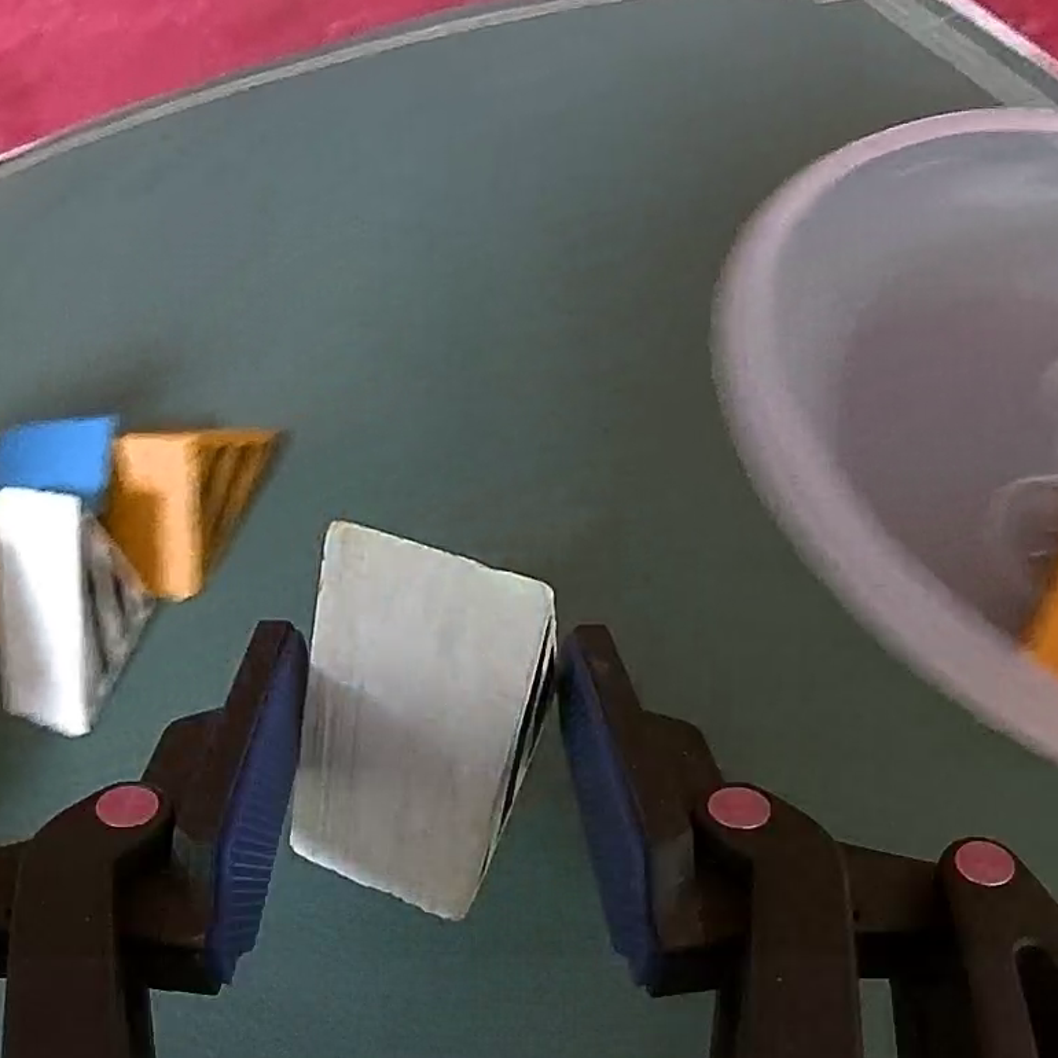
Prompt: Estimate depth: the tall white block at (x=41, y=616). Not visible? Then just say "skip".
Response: 18.8 cm

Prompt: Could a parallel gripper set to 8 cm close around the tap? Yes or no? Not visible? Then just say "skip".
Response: skip

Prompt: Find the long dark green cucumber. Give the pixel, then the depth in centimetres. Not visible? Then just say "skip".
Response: skip

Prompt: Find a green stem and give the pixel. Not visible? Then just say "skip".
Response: skip

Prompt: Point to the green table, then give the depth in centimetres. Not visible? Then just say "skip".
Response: (x=495, y=265), 28.1 cm

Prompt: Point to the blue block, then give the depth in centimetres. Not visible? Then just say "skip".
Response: (x=55, y=451), 21.2 cm

